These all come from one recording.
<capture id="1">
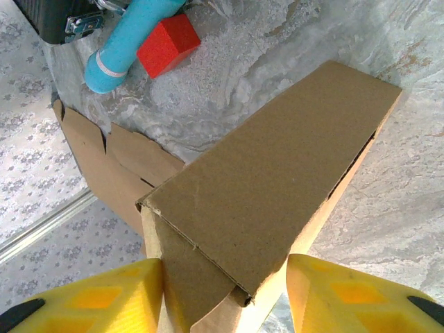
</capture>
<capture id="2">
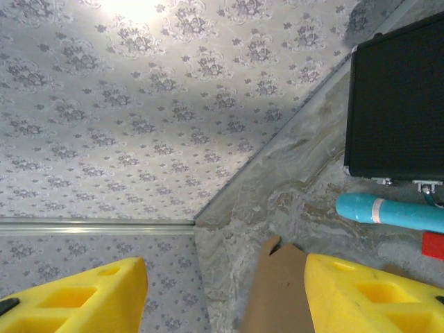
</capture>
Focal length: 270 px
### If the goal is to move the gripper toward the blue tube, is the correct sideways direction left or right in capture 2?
right

